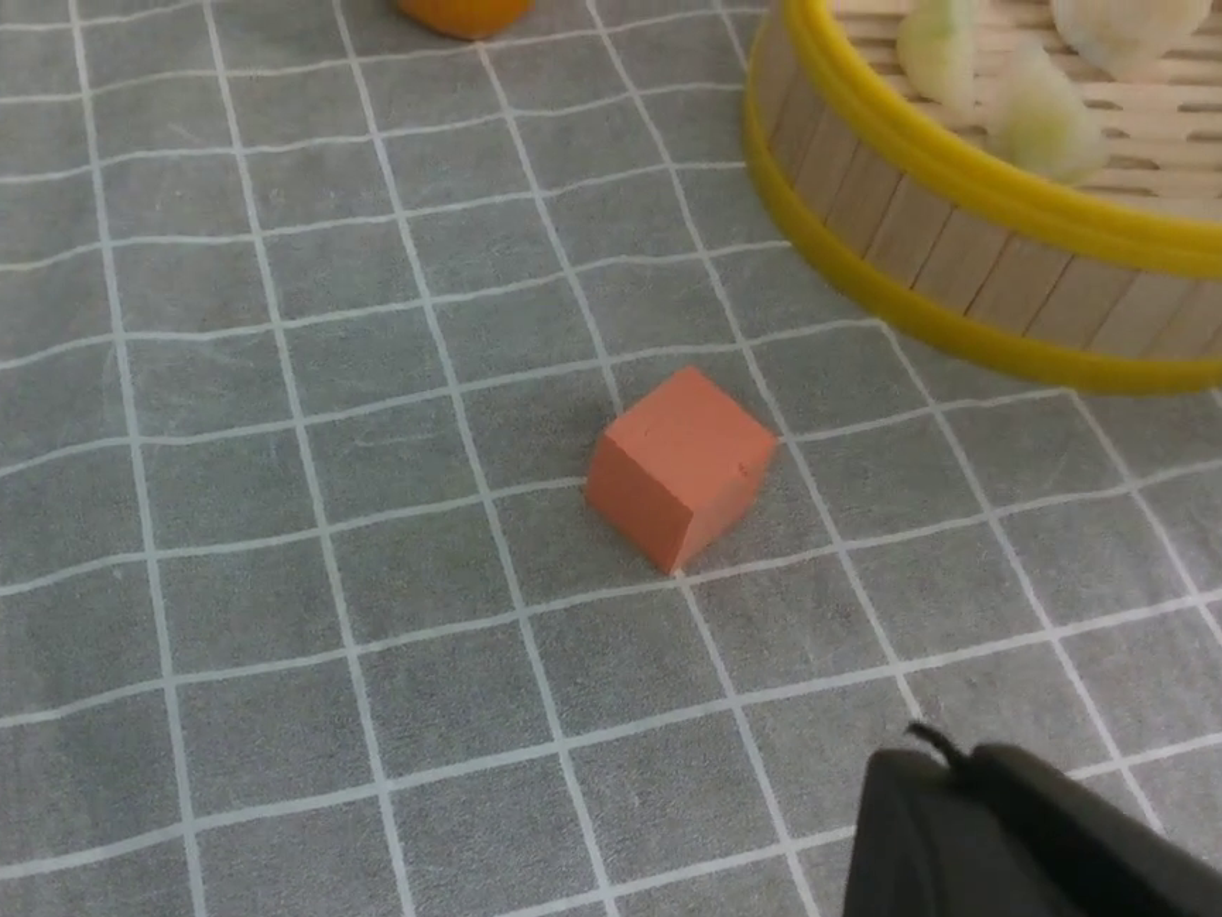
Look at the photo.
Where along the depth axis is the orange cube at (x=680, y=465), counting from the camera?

Approximately 336 millimetres.

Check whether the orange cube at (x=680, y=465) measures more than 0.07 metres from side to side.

No.

